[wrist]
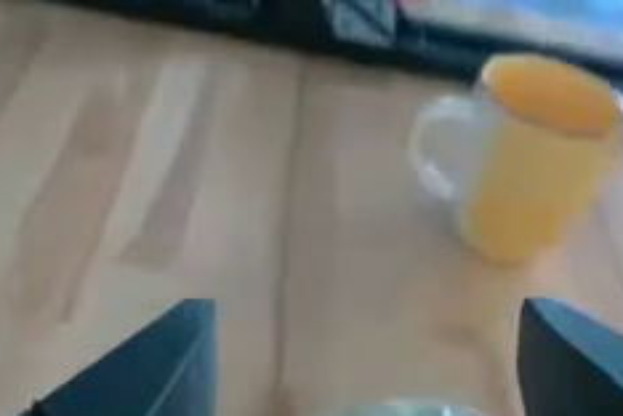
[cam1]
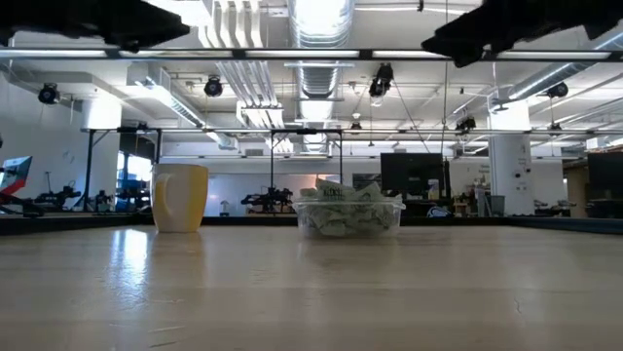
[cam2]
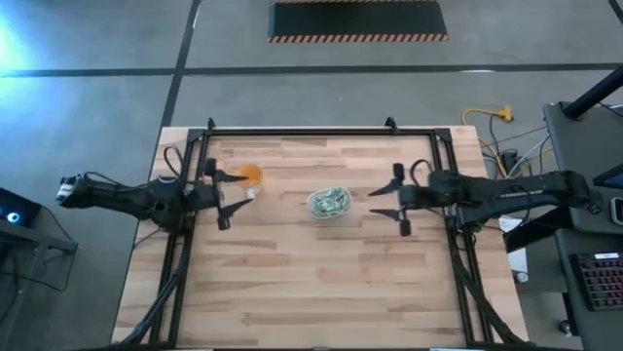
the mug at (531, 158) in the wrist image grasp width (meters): 0.112
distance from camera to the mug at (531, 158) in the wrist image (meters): 0.461
